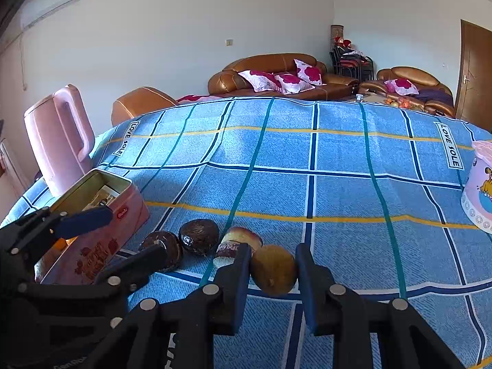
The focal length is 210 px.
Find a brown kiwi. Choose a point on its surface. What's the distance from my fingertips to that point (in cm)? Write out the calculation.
Where the fingertips would meet: at (273, 252), depth ≈ 12.9 cm
Brown kiwi: at (273, 270), depth ≈ 10.3 cm
Ahead = object depth - fingertip depth = 10.3 - 12.9 = -2.6 cm
Right of the fingertips ≈ 0.0 cm
Down from the fingertips ≈ 0.2 cm
Distance = sqrt(ahead^2 + right^2 + down^2) = sqrt((-2.6)^2 + 0.0^2 + 0.2^2) = 2.6 cm
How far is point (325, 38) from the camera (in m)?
3.125
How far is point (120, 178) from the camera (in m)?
0.208
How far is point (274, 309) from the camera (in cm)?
13.2
